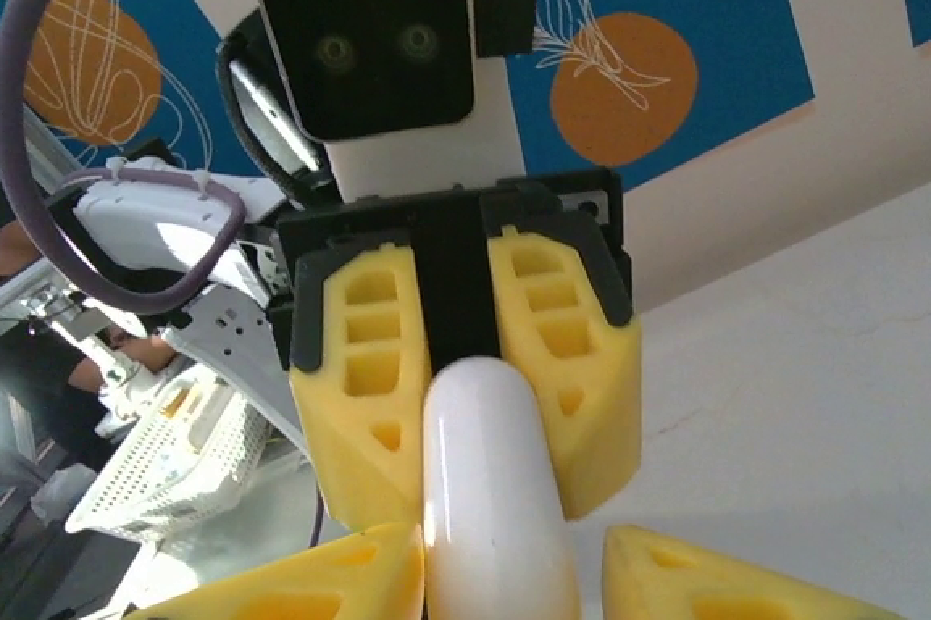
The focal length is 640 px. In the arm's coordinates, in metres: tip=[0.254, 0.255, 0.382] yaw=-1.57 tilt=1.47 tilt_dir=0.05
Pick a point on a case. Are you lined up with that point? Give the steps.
Case: at (496, 552)
Going straight down, the gripper lands at: (514, 553)
Gap right in the image: about 0.004 m
Gap up in the image: about -0.010 m
Image right, in the arm's axes = (cos(yaw), sin(yaw)) = (cos(-1.57), sin(-1.57)) = (0.001, -1.000)
Image up, in the arm's axes = (-sin(yaw), cos(yaw)) = (1.000, 0.001)
Move = gap right * image right + gap up * image up = 0.004 * (0.001, -1.000) + (-0.010) * (1.000, 0.001) = (-0.010, -0.004) m
New position = tip + move = (0.254, 0.255) + (-0.010, -0.004) = (0.244, 0.251) m
Length of the move = sqrt((-0.010)^2 + (-0.004)^2) = 0.011 m
Lined up (within 0.02 m)? 0.011 < 0.02, so yes
